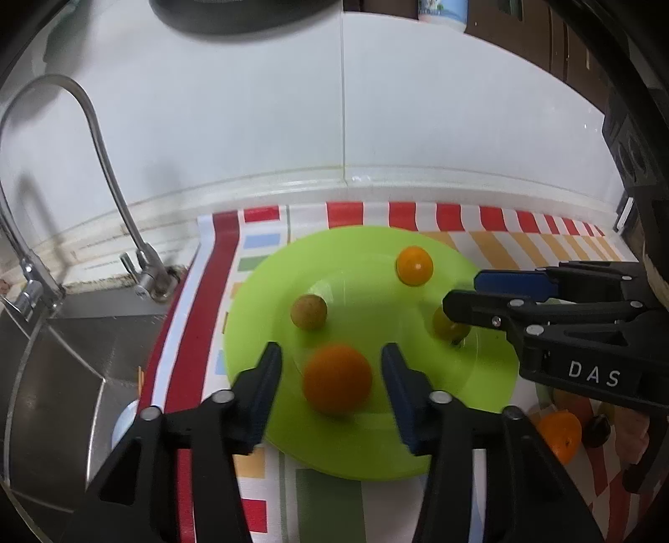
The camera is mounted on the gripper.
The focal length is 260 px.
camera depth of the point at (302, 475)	11.8 centimetres.
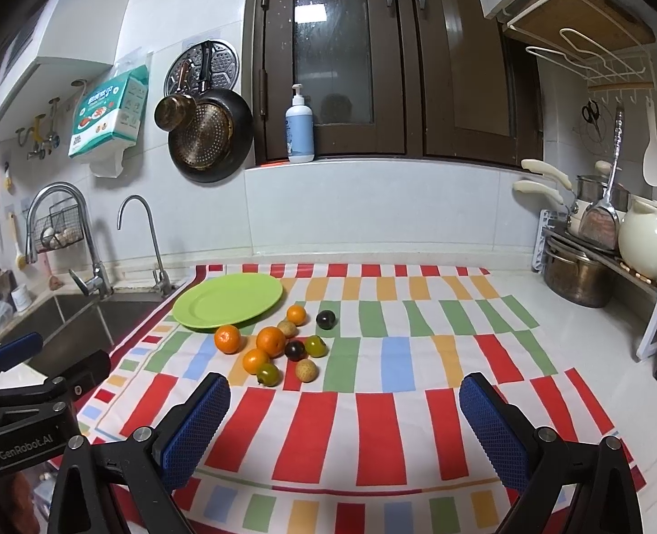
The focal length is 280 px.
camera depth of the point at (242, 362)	32.3 centimetres.
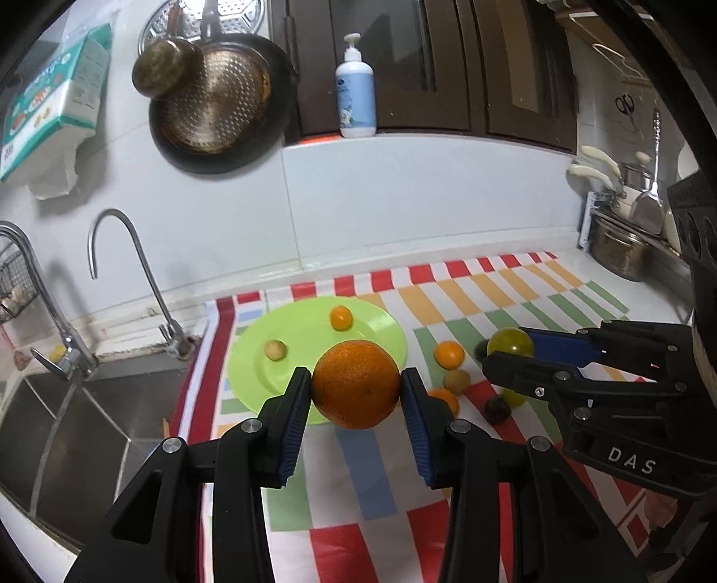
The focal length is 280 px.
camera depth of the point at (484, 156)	41.1 centimetres.
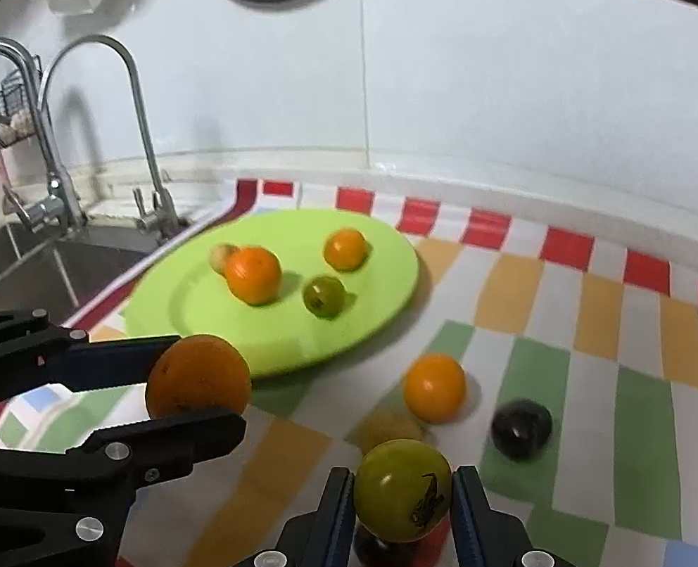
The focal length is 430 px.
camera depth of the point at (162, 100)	51.0 centimetres.
